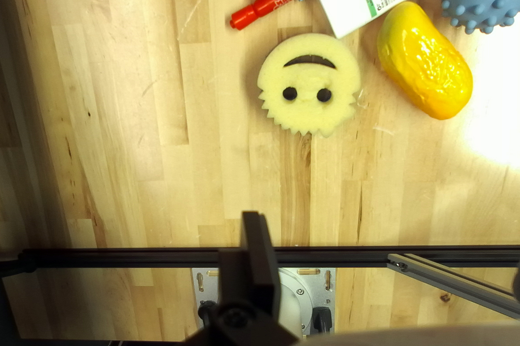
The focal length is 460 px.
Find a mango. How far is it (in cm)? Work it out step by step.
Position in the image: (428, 65)
Edges: (385, 19), (461, 108)
Size in pixels = √((461 − 385)² + (108 − 19)²) = 117 px
True size ≈ 11.4 cm
Depth = focal length × true size ÷ size in pixels = 460 × 11.4 ÷ 117 = 44.8 cm
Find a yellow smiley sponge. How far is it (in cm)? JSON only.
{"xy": [311, 78], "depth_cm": 46.7}
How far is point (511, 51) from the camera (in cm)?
46.3
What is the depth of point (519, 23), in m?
0.452
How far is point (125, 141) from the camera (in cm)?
56.0
